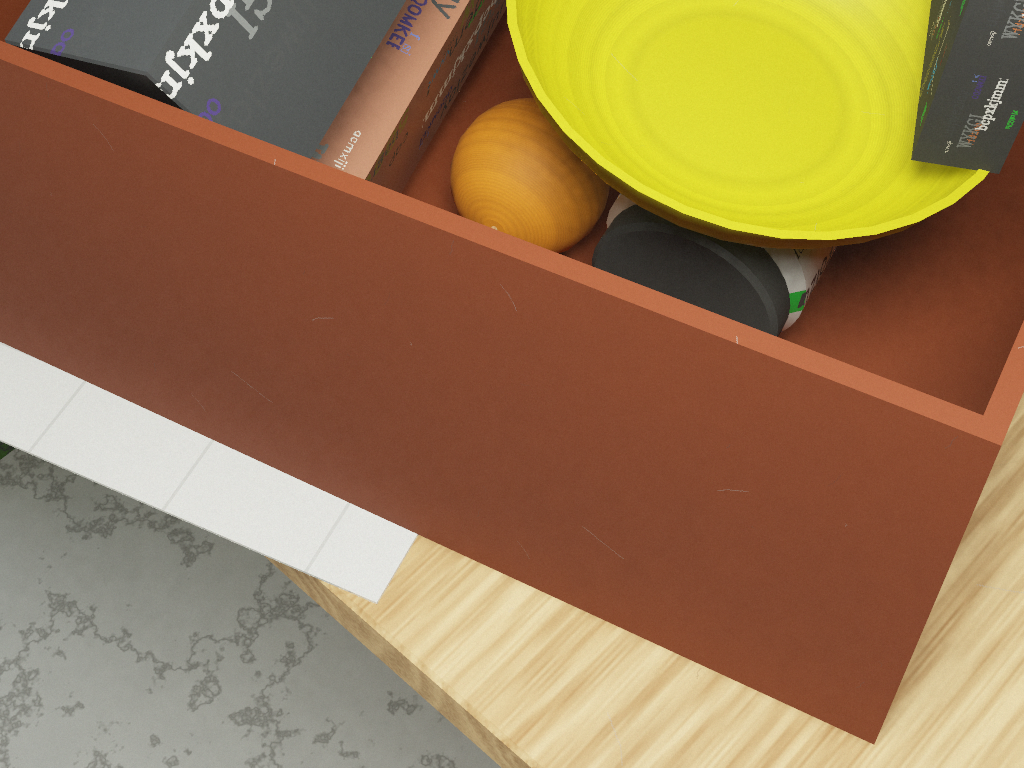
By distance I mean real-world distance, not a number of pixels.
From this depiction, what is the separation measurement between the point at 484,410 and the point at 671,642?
111 millimetres

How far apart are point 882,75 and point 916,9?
0.03 metres

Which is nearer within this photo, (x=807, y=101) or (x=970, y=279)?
(x=807, y=101)

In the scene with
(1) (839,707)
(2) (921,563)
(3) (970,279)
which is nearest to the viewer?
(2) (921,563)

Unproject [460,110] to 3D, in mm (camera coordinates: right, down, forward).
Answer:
(-22, -117, 631)

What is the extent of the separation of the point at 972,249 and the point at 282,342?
0.923 ft

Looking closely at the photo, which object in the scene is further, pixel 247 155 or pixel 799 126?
pixel 799 126

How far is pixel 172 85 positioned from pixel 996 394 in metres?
0.23

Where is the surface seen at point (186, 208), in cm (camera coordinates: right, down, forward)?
(-9.3, -5.0, 42.2)

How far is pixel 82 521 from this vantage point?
128.4cm

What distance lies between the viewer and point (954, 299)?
561 millimetres

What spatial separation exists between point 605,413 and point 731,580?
0.235ft

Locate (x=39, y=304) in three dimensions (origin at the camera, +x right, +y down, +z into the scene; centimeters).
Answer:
(-16.8, -2.8, 52.4)

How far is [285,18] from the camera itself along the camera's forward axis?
42.9 centimetres

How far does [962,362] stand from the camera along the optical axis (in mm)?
544

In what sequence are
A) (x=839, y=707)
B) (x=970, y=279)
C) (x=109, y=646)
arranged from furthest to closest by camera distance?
(x=109, y=646) → (x=970, y=279) → (x=839, y=707)

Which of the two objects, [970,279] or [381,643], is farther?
[970,279]

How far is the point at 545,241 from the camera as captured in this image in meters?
0.55

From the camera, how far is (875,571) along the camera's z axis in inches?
15.25

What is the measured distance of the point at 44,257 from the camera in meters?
0.49

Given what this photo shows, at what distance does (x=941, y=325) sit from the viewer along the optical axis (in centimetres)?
55.4

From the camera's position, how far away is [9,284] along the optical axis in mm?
524

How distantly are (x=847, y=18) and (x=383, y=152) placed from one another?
17.3 centimetres
